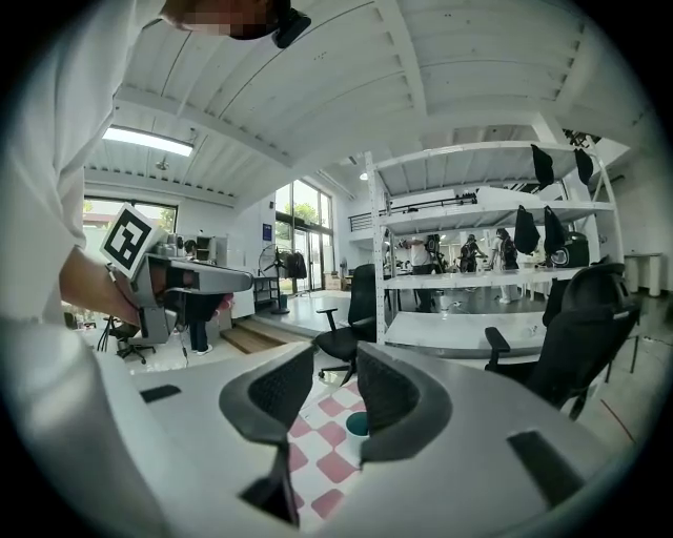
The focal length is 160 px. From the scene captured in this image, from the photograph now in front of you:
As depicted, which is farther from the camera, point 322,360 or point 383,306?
point 322,360

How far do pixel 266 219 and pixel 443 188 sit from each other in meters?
3.822

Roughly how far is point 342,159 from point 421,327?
2074mm

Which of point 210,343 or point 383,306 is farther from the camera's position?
point 210,343

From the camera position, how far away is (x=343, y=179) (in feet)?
19.513

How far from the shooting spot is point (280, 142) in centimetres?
171.1

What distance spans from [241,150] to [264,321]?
2760 mm

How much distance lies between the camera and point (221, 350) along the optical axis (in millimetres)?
1899

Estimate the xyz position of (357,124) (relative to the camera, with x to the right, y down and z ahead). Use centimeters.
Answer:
(24.8, -170.6, 150.3)

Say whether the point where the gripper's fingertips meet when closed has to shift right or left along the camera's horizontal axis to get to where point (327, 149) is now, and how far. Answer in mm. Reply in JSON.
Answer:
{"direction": "left", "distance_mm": 107}

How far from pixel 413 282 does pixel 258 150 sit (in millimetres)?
2246

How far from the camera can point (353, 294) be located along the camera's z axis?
1680 mm

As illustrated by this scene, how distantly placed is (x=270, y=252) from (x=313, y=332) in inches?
95.49

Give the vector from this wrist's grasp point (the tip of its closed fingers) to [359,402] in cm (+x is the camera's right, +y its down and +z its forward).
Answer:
(8.7, 42.4, 34.4)

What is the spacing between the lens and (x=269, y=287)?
3709 millimetres

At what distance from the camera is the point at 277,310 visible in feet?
10.284

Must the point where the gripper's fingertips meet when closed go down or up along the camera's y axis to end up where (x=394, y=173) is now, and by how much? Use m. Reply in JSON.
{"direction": "up", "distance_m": 0.766}

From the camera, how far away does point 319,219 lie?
230.66 inches

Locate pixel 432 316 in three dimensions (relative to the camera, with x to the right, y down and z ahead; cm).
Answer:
(83.9, 43.4, 121.9)

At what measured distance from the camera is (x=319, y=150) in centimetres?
184.1

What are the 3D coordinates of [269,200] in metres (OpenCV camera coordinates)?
(-1.777, -1.791, 3.863)

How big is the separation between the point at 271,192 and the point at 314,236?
124.53 inches

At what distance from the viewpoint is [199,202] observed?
7.988ft

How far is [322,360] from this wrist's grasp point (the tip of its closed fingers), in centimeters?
198.1

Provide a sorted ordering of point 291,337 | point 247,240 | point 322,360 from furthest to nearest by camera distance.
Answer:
1. point 247,240
2. point 291,337
3. point 322,360

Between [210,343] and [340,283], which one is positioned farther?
[340,283]

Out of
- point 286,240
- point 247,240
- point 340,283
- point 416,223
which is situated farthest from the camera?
point 340,283
